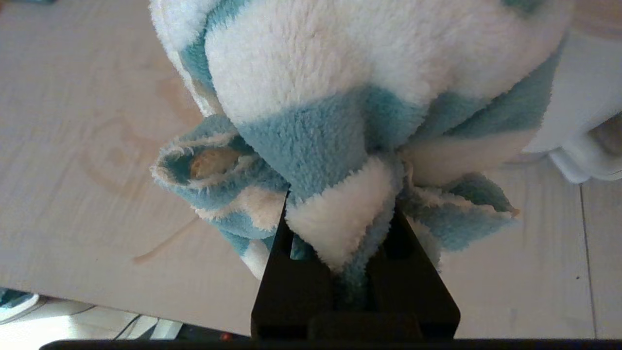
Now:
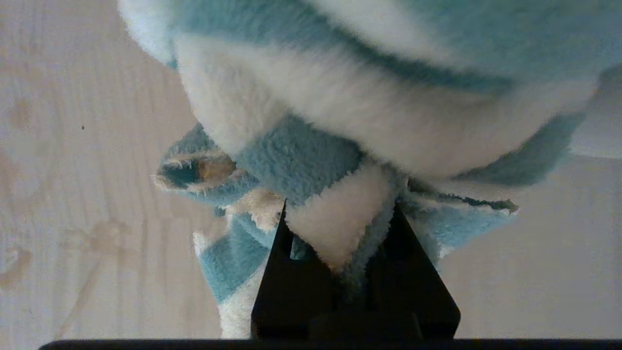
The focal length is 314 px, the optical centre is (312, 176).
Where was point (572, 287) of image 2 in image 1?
[506, 239]
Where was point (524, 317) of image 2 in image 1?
[479, 253]
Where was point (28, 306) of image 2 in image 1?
[176, 201]
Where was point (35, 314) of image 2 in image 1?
[179, 207]
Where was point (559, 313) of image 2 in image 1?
[498, 254]
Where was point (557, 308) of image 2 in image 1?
[497, 251]
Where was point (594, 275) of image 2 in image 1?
[518, 233]
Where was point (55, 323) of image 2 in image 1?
[190, 214]
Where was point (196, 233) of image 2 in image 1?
hidden
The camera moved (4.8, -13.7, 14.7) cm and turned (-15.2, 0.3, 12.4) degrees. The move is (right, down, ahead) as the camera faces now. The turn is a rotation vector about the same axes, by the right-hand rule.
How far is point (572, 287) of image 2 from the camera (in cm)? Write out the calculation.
Same point in image 1: (506, 239)
Lens distortion: small
With the camera's turn undone = (506, 239) rotated by (15.2, -0.3, -12.4) degrees = (504, 113)
Parallax in y = 113 − 287 = -174 px
Pixels from centre = 113 − 176 = -63 px
Depth = (focal length × move down − pixels from centre × move ahead) / parallax = (314 × (-13.7) − (-63) × 14.7) / (-174) = (-4301.8 − (-926.1)) / (-174) = -3375.7 / (-174) = 19.4 cm
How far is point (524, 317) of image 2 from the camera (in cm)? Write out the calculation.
Same point in image 1: (479, 253)
Lens distortion: small
With the camera's turn undone = (479, 253) rotated by (15.2, -0.3, -12.4) degrees = (478, 132)
Parallax in y = 132 − 317 = -185 px
Pixels from centre = 132 − 176 = -44 px
Depth = (focal length × move down − pixels from centre × move ahead) / parallax = (314 × (-13.7) − (-44) × 14.7) / (-185) = (-4301.8 − (-646.8)) / (-185) = -3655 / (-185) = 19.8 cm
